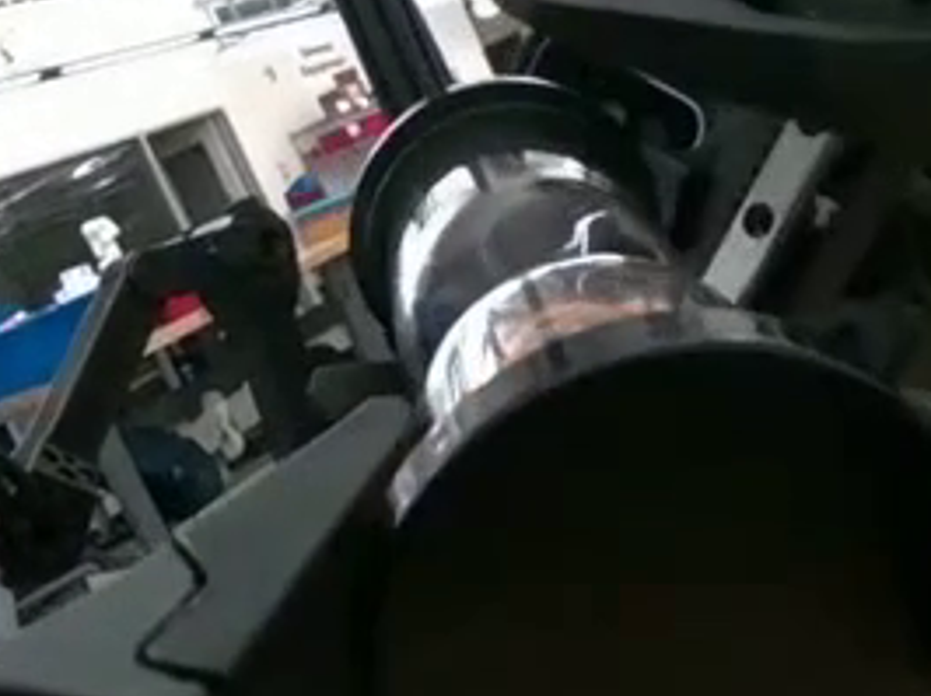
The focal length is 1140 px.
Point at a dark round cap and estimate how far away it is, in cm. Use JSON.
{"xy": [659, 669], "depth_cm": 8.7}
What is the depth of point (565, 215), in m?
0.128
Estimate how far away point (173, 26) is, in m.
5.187
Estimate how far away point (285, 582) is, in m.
0.069
